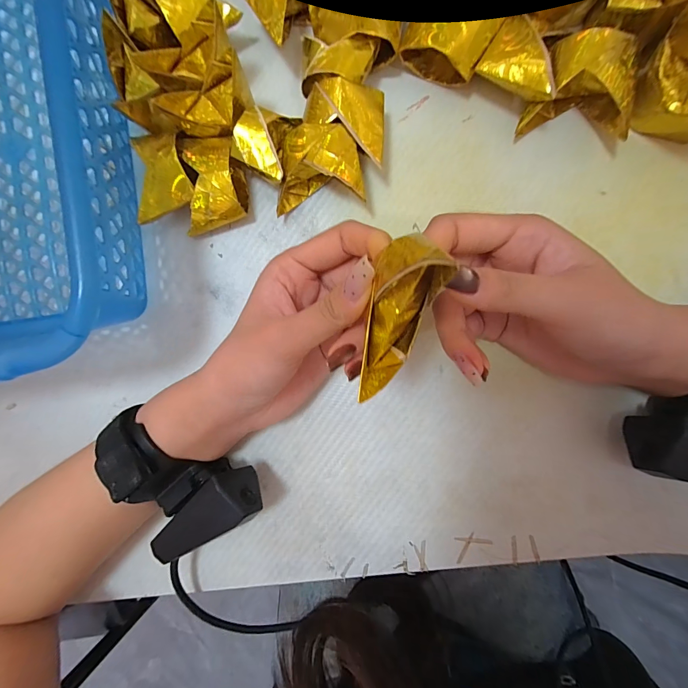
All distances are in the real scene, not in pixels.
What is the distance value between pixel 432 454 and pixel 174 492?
0.161 meters

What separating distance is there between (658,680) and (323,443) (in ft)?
4.620

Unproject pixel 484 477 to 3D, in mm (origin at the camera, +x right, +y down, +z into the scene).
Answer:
(91, 87, 217)

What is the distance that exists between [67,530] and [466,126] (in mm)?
343

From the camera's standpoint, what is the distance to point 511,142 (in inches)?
8.33

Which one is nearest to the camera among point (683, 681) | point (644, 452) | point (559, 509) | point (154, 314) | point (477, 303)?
point (477, 303)

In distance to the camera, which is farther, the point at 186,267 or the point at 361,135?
the point at 186,267

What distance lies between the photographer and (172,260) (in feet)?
0.787

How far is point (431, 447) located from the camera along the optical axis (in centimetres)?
22.0

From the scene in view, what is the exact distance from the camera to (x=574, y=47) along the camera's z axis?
0.600 feet

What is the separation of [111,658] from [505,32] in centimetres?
158.1

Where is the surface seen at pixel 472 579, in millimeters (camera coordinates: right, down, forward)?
(120, 220, 313)

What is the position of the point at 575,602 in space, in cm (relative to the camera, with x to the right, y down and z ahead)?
(24.0, 26.8, 34.7)

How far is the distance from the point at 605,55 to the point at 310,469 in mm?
293

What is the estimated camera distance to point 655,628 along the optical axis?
0.929 metres

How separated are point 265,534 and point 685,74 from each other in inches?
14.52

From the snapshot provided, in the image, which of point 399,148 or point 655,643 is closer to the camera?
point 399,148

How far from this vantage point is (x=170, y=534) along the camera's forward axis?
0.200 metres

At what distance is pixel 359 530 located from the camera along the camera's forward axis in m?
0.226

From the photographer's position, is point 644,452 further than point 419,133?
No

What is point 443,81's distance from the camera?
0.713 ft

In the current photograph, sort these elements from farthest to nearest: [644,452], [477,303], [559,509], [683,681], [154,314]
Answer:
[683,681]
[154,314]
[559,509]
[644,452]
[477,303]

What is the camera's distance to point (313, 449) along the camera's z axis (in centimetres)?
23.0
